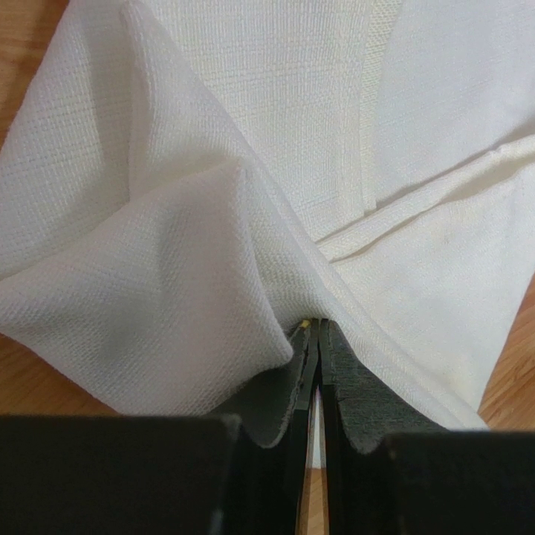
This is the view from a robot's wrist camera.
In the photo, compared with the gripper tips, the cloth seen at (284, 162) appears higher.
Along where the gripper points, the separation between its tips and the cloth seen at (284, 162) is 2.8 centimeters.
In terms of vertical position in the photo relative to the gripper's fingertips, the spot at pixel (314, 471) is further down.
